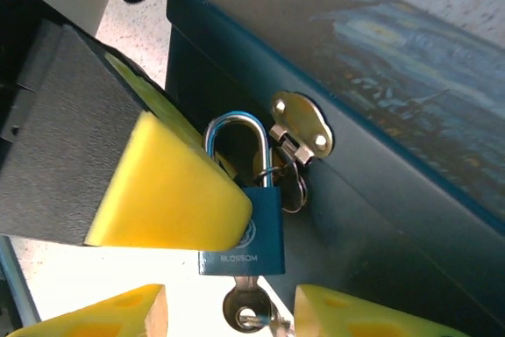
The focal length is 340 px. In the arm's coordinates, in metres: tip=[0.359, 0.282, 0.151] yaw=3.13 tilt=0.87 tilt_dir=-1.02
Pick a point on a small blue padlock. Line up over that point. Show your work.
Small blue padlock: pixel (247, 235)
Where the gripper would land: (250, 297)
Gap right in the image ≈ 0.002 m
Gap up in the image ≈ 0.018 m
Image right, in the arm's axes = (cos(yaw), sin(yaw)) = (cos(3.13), sin(3.13)) = (-1.000, 0.012)
Image up, in the arm's axes = (-sin(yaw), cos(yaw)) = (-0.012, -1.000)
Move = gap right × image right + gap up × image up = 0.002 × (-1.000, 0.012) + 0.018 × (-0.012, -1.000) = (-0.002, -0.018) m
Goal = tip + move = (0.359, 0.282) + (-0.002, -0.018) = (0.357, 0.264) m
Length of the move = √((-0.002)² + (-0.018)²) = 0.018 m
Lined up to begin with (within 0.02 m)? 0.018 < 0.02, so yes
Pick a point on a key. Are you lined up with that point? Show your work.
Key: pixel (246, 307)
Where the gripper would land: (250, 297)
Gap right in the image ≈ -0.002 m
Gap up in the image ≈ -0.003 m
Image right, in the arm's axes = (cos(yaw), sin(yaw)) = (cos(3.13), sin(3.13)) = (-1.000, 0.012)
Image up, in the arm's axes = (-sin(yaw), cos(yaw)) = (-0.012, -1.000)
Move = gap right × image right + gap up × image up = -0.002 × (-1.000, 0.012) + (-0.003) × (-0.012, -1.000) = (0.002, 0.003) m
Goal = tip + move = (0.359, 0.282) + (0.002, 0.003) = (0.361, 0.285) m
Length of the move = √(0.002² + 0.003²) = 0.004 m
Lined up (within 0.02 m)? 0.004 < 0.02, so yes
